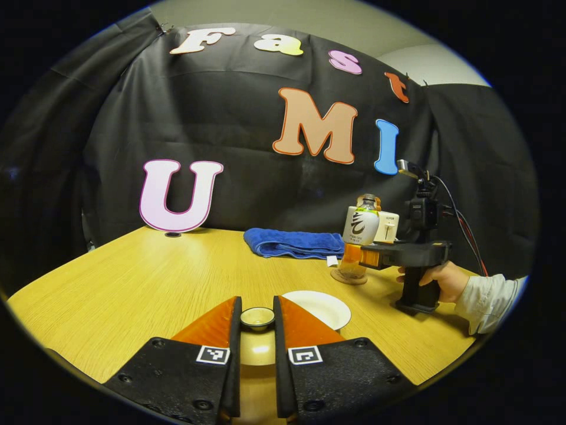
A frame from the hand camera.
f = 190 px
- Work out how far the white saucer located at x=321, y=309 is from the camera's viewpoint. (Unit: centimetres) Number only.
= 20.3
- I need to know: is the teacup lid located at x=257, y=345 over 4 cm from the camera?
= yes
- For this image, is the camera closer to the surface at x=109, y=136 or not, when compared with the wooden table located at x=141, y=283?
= no
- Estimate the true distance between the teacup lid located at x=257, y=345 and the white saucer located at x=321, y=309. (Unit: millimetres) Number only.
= 139
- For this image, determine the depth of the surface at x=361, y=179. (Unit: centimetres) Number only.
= 76.4
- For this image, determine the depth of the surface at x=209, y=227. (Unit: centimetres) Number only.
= 65.4
